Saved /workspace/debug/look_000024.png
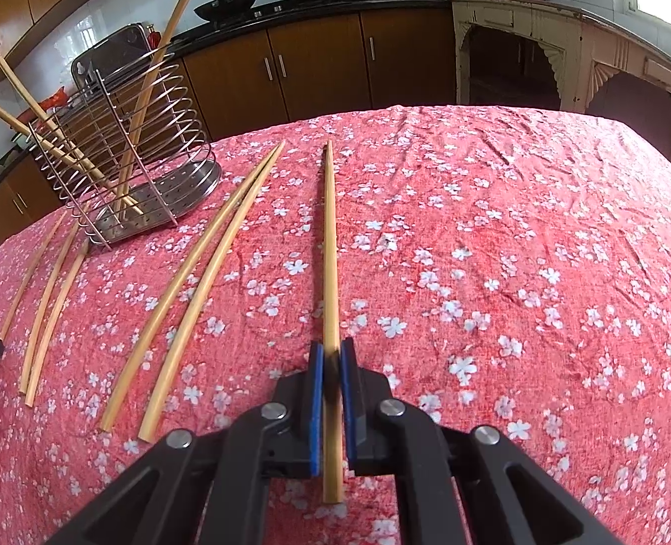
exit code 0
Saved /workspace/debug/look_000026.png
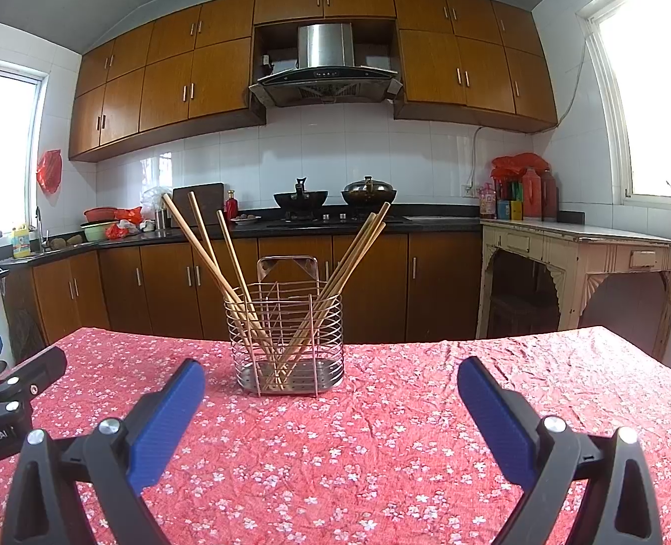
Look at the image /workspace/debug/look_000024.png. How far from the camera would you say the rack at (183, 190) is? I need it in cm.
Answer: roughly 23.2 cm
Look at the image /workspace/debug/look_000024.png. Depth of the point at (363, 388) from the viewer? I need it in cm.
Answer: roughly 9.1 cm
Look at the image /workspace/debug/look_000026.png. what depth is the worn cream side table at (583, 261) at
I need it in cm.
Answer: roughly 67.9 cm
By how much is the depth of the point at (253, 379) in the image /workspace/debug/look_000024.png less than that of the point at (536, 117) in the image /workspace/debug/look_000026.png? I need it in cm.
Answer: 136.1 cm
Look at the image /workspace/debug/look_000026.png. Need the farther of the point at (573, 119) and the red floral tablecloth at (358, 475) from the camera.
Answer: the point at (573, 119)
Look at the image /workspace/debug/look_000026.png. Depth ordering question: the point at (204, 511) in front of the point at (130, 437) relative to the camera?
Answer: no
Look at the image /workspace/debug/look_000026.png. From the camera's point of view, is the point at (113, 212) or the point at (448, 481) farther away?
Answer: the point at (113, 212)
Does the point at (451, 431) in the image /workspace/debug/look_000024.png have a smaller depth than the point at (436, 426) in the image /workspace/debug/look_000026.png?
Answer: yes
